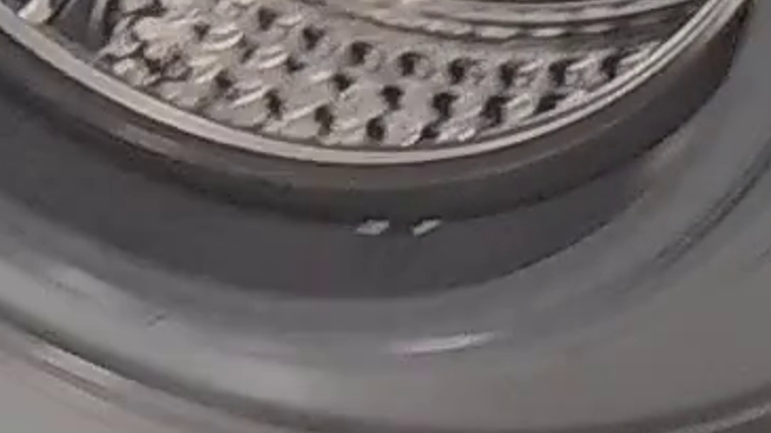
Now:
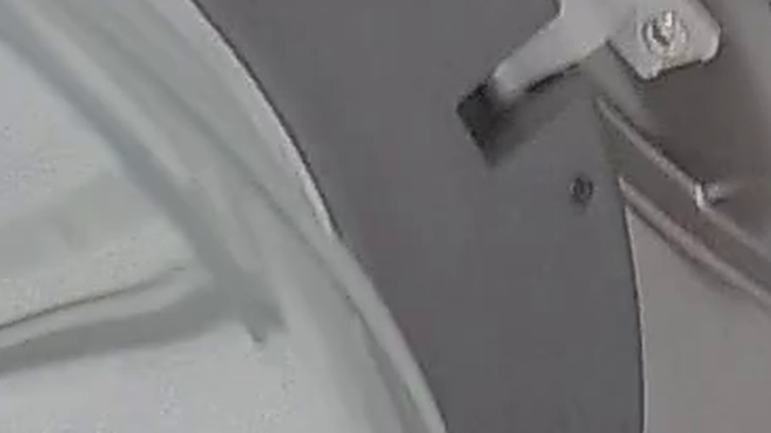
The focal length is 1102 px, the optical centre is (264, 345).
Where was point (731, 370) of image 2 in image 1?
out of view
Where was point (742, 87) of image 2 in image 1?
out of view
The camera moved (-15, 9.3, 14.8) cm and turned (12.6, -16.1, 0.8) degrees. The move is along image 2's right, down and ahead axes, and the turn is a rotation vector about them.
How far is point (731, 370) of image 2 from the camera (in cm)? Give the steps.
Same point in image 1: out of view, so can't triangulate
Depth ~ 31.0 cm
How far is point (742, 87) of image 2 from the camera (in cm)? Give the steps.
Same point in image 1: out of view, so can't triangulate
Depth ~ 25.9 cm
